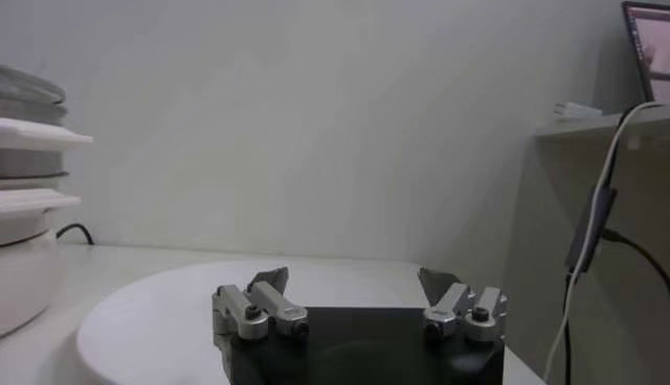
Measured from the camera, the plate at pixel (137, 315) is 13.3 inches away.
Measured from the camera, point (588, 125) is 22.2 inches away.
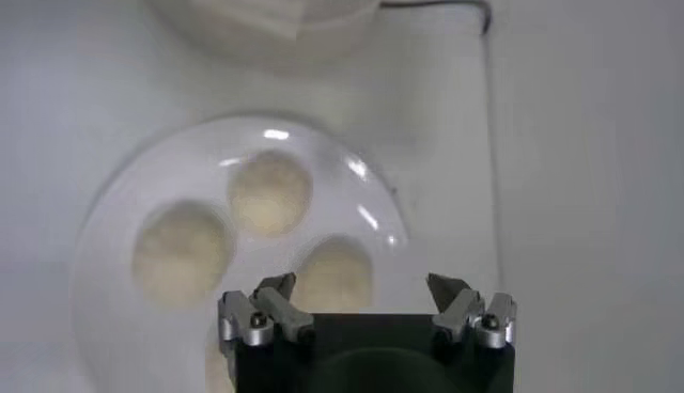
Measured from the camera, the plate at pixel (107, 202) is 11.6 inches away.
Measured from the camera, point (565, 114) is 15.8 inches away.
